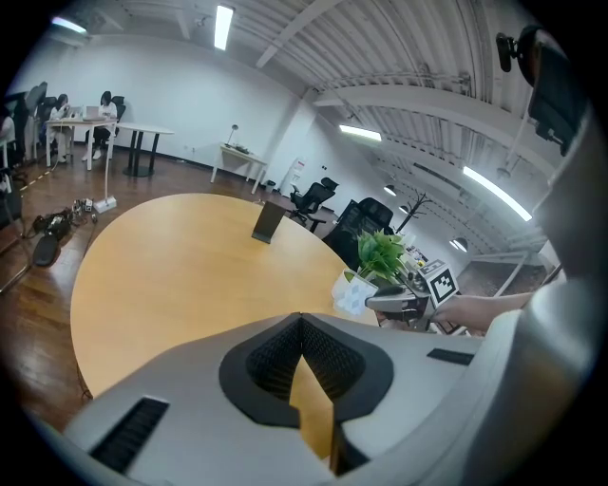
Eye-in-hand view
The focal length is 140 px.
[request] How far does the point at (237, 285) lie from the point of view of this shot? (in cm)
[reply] About 35.5 cm from the camera.
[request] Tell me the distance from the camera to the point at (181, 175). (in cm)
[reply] The point at (181, 175) sits about 214.1 cm away.
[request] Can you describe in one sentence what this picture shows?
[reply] A wide-angle view past a gripper shows a round wooden-topped table with a potted green plant and a small dark upright object on it, in an office with white walls, desks, chairs and people seated in the background.
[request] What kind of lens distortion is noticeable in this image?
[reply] Strong fisheye curvature with dark corners
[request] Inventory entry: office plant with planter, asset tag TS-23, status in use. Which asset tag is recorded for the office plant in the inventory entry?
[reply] TS-23
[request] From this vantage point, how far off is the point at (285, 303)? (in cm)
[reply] The camera is 38.5 cm from the point at (285, 303).
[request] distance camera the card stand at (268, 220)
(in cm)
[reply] Somewhere near 55.1 cm.
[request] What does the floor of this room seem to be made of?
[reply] The floor seems to be made of dark brown wood or a wood-look laminate.
